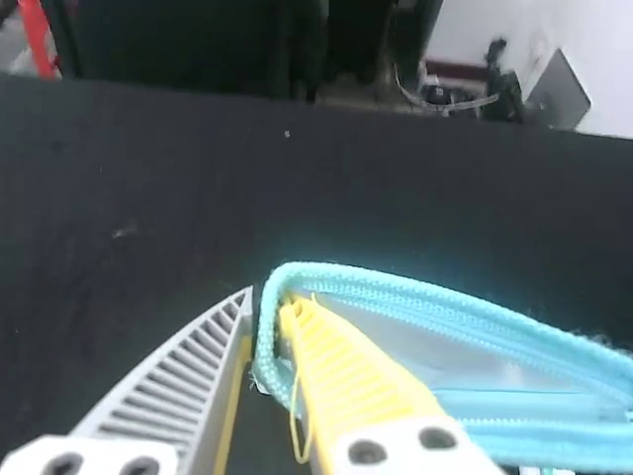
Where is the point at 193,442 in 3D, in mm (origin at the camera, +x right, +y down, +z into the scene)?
(-19, 35, 76)

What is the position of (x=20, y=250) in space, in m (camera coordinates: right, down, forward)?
(-0.229, 0.015, 0.362)

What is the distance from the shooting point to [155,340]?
0.32 metres

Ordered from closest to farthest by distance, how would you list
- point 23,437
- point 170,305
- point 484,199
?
1. point 23,437
2. point 170,305
3. point 484,199

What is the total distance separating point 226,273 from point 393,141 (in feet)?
0.80

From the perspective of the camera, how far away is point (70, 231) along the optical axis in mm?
378

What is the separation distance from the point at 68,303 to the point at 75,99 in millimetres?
260

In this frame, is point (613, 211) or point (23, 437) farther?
point (613, 211)

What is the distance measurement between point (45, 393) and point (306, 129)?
33.8 cm

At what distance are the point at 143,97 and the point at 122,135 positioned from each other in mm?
66

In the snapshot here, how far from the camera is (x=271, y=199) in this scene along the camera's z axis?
16.50 inches

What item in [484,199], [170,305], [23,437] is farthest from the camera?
[484,199]

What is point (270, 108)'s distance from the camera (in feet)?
1.67

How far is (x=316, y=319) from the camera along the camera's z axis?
0.11 m

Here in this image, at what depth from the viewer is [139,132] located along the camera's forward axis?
465 mm

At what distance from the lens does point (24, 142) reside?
0.44 metres

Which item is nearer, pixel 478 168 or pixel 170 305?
pixel 170 305

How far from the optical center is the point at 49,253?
1.187 ft

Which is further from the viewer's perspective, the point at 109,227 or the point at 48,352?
the point at 109,227

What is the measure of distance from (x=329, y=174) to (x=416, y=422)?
38.2cm

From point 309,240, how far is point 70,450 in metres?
0.33

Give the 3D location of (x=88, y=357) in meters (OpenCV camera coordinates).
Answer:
(-0.150, 0.087, 0.312)

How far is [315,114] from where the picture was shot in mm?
507
